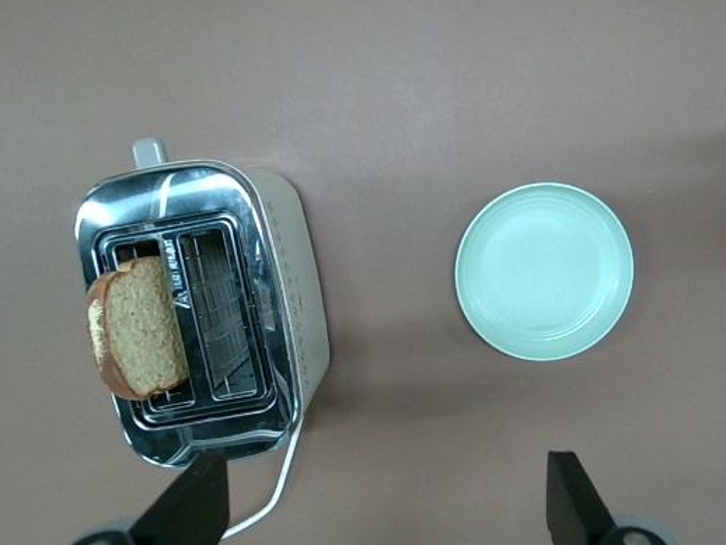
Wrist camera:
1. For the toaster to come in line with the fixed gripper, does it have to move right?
yes
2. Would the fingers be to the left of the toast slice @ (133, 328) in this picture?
no
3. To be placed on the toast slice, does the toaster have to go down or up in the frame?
down
